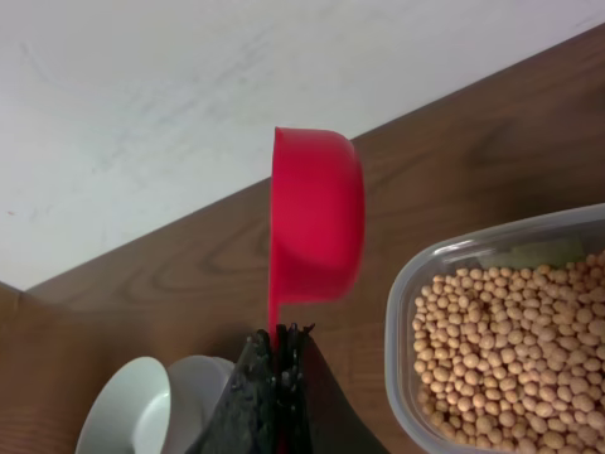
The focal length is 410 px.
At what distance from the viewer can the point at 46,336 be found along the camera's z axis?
719mm

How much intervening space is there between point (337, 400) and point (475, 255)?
0.193 m

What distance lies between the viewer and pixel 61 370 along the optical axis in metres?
0.609

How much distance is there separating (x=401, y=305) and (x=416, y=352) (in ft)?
0.087

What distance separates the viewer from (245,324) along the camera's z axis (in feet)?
1.360

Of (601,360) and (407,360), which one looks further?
(407,360)

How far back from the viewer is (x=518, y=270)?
23.4cm

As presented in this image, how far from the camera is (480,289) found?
0.237 meters

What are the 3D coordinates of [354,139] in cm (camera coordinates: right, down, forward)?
(5.8, -9.9, 46.7)

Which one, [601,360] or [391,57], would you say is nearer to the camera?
[601,360]

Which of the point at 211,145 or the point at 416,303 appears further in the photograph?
the point at 211,145

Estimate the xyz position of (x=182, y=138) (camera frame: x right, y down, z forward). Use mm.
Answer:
(-148, -109, 490)

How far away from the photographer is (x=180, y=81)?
1.393 ft

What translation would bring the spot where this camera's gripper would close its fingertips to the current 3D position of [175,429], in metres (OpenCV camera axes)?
(-0.083, 0.111, 0.192)

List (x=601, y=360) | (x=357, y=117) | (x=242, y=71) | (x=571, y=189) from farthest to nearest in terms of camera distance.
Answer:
(x=357, y=117) → (x=242, y=71) → (x=571, y=189) → (x=601, y=360)

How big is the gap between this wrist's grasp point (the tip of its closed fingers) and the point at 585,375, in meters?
0.168

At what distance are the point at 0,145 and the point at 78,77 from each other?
0.210 m

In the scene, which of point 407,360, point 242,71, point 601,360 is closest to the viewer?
point 601,360

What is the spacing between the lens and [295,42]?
38.0 centimetres

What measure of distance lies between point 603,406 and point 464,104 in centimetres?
28.7

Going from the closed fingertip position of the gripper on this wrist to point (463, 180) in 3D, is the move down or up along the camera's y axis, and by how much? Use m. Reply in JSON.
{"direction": "up", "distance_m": 0.073}

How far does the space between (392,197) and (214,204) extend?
0.957 ft

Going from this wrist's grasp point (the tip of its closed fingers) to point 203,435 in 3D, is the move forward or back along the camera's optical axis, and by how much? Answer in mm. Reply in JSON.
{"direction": "back", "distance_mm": 33}

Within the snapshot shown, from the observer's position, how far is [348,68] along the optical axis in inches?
15.72

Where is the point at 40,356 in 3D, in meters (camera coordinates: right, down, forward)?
(-0.464, 0.229, 0.687)

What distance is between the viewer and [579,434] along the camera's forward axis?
0.184 meters

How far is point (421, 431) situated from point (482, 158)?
23.6cm
